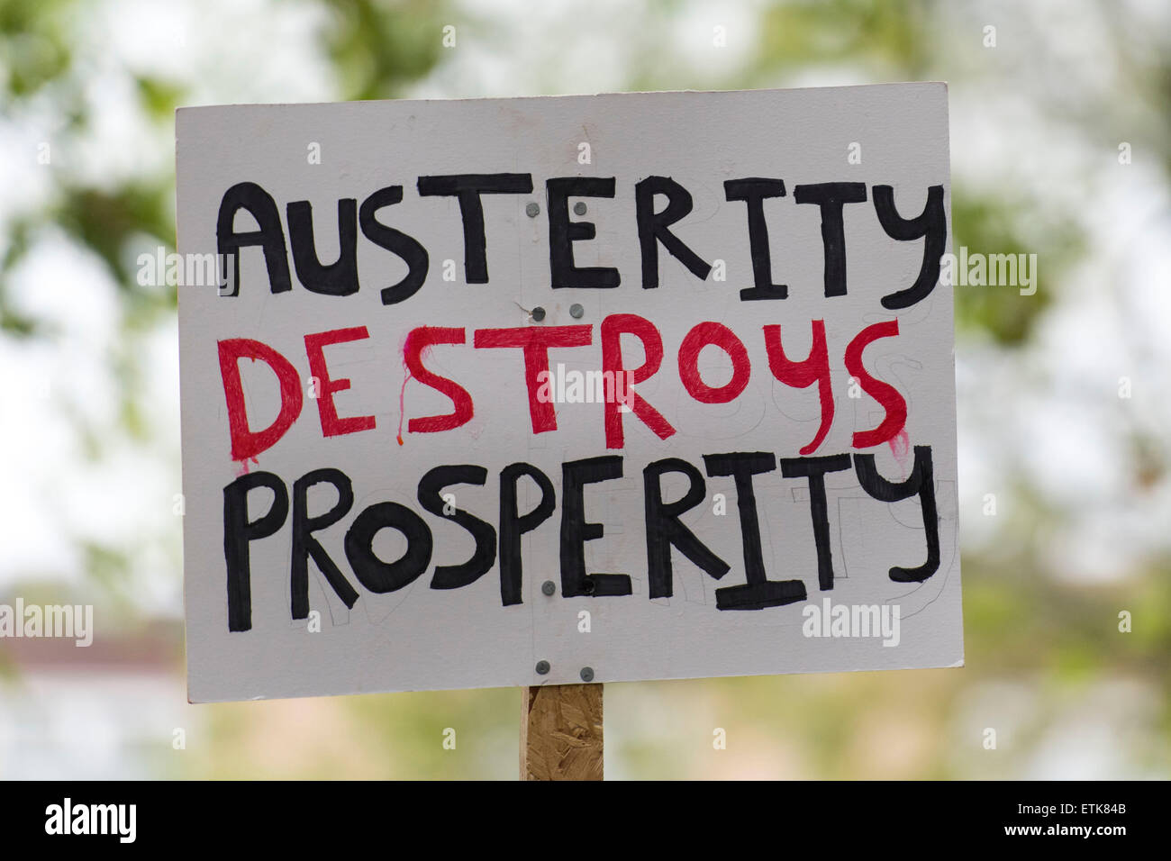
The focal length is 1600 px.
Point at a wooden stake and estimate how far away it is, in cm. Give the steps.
Position in the image: (561, 732)
Endpoints: (557, 779), (566, 684)
Apparent size = sqrt((566 - 557)^2 + (779 - 684)^2) = 95 px
Actual size ≈ 6.7 cm
Depth = focal length * actual size / apparent size = 1600 * 6.7 / 95 = 112.8 cm
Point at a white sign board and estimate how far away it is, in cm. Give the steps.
Position in the image: (566, 388)
Endpoints: (186, 412), (952, 365)
Apparent size = sqrt((952 - 186)^2 + (412 - 365)^2) = 767 px
Actual size ≈ 54.3 cm
Depth = focal length * actual size / apparent size = 1600 * 54.3 / 767 = 113.3 cm
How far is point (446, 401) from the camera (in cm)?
112.5
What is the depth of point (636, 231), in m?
1.136
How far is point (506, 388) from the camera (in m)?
1.127
